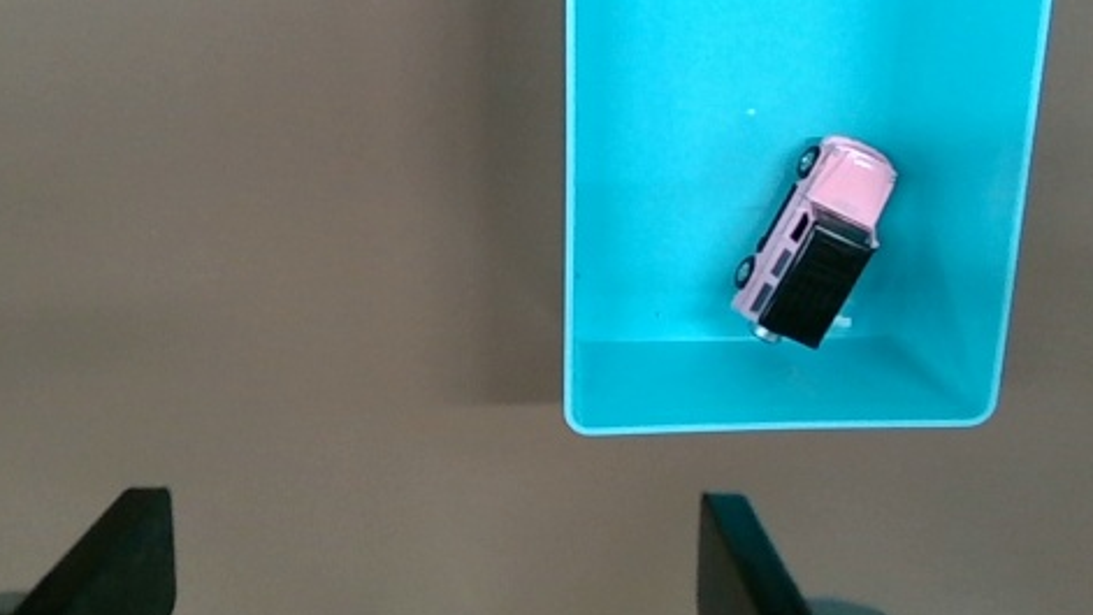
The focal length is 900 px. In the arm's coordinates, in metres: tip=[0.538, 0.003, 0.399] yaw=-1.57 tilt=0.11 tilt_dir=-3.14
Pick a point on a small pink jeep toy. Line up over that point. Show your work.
Small pink jeep toy: pixel (801, 275)
Where the gripper would land: (480, 141)
Error right in the picture ≈ 0.189 m
Error up in the picture ≈ -0.074 m
Picture right, in the arm's axes = (cos(yaw), sin(yaw)) = (cos(-1.57), sin(-1.57)) = (0.001, -1.000)
Picture up, in the arm's axes = (-sin(yaw), cos(yaw)) = (1.000, 0.001)
Move = error right · picture right + error up · picture up = 0.189 · (0.001, -1.000) + (-0.074) · (1.000, 0.001) = (-0.074, -0.189) m
New position = tip + move = (0.538, 0.003) + (-0.074, -0.189) = (0.464, -0.186) m
Distance to move = √((-0.074)² + (-0.189)²) = 0.203 m
Lined up before the move (within 0.02 m)? 0.203 ≥ 0.02, so no
